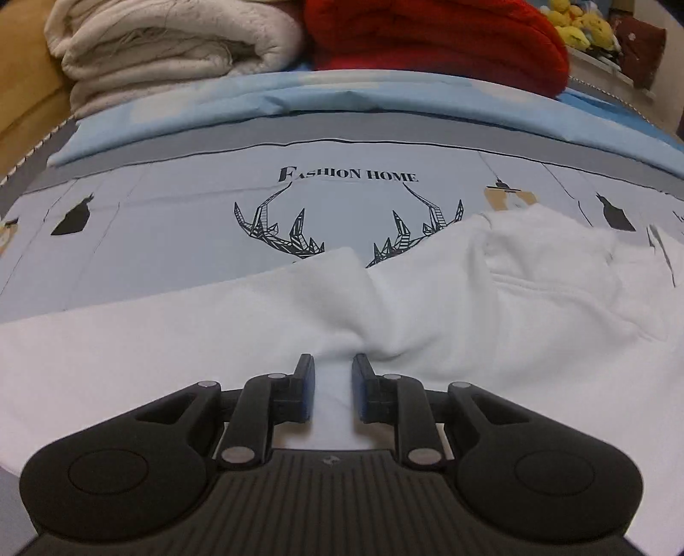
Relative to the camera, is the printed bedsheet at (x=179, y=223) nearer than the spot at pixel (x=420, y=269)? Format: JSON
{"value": false}
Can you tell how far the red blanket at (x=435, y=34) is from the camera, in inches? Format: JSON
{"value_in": 16.7}
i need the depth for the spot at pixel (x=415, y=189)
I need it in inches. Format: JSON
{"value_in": 10.5}
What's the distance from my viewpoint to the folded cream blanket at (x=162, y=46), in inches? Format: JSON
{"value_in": 16.1}
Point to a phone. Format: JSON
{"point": null}
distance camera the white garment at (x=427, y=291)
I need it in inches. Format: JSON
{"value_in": 7.3}
